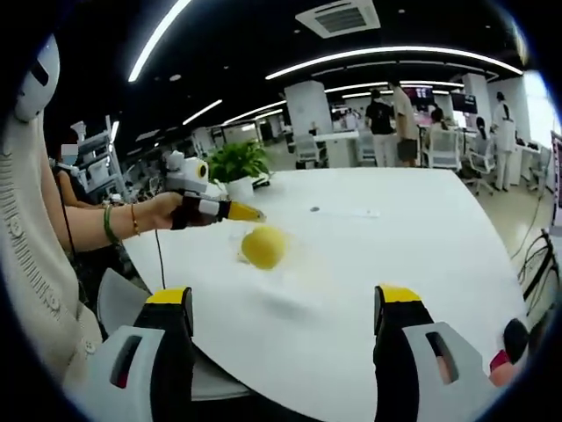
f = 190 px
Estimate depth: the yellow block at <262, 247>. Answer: about 30.3 cm
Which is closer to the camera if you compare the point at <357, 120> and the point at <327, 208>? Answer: the point at <327, 208>
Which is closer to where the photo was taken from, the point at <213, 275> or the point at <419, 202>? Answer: the point at <213, 275>
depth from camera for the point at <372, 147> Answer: about 276.7 cm
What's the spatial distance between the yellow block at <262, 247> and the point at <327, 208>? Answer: about 45.4 cm
